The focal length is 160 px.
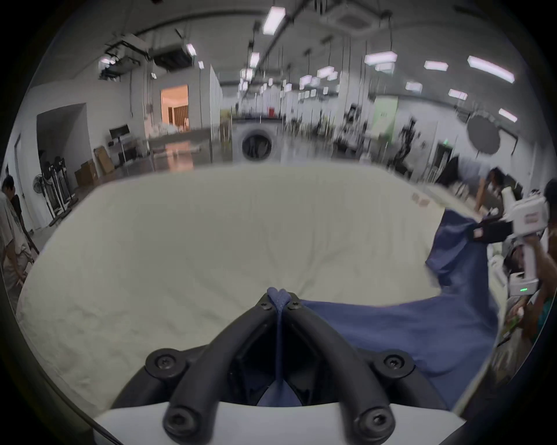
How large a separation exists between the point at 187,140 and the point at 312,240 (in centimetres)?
180.1

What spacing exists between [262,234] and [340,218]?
0.230m

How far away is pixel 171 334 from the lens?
168 millimetres

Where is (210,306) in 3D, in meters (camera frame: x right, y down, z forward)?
(-0.105, 0.130, 0.219)

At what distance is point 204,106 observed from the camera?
15.403 feet

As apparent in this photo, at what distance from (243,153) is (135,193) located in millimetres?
1476

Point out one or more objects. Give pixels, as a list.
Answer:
- blue shirt [392,328]

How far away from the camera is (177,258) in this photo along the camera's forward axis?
0.285m

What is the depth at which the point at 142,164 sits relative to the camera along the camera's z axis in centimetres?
330.0

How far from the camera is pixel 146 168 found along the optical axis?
2915 mm

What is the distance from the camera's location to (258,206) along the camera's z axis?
0.470 metres

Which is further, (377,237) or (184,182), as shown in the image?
(184,182)

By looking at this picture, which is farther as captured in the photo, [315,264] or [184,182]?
[184,182]

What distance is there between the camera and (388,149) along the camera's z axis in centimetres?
404.5

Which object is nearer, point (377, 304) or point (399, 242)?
point (377, 304)

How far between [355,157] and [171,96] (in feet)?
23.047

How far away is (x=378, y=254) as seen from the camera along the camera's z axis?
0.332 metres

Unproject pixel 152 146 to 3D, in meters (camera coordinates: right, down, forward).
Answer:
(-1.402, -0.849, 1.337)
